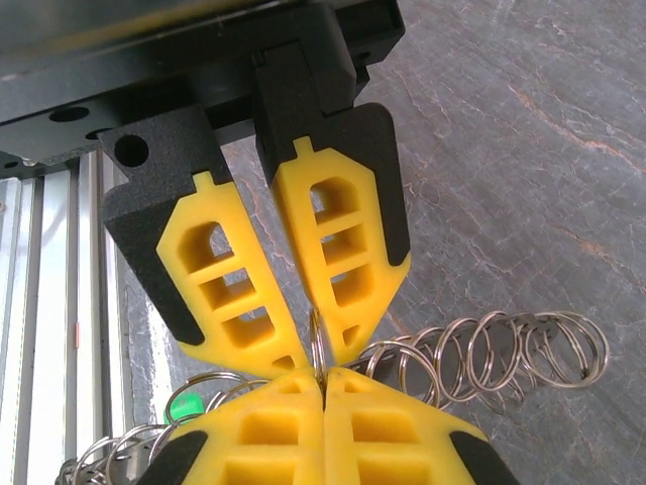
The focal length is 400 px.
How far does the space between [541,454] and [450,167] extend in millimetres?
226

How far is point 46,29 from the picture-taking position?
6.9 centimetres

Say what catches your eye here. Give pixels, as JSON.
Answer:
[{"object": "tag", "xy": [184, 407]}]

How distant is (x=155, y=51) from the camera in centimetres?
7.2

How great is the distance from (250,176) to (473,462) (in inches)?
12.41

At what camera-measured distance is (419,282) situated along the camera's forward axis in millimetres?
299

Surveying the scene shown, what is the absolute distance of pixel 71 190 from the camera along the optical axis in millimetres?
342

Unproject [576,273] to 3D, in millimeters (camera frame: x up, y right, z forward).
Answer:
(-26, 192, 301)

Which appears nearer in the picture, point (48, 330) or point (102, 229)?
point (48, 330)

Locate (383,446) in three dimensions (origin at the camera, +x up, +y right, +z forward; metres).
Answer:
(-0.032, 0.009, 0.060)

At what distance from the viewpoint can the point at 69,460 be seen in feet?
0.771

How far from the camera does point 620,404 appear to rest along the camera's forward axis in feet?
0.843

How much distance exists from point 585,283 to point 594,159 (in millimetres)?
128

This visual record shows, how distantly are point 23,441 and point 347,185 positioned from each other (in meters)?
0.290

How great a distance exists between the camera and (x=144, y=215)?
80mm

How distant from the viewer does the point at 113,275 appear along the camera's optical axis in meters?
0.304

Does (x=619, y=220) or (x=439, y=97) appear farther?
(x=439, y=97)

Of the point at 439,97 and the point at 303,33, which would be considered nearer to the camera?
the point at 303,33
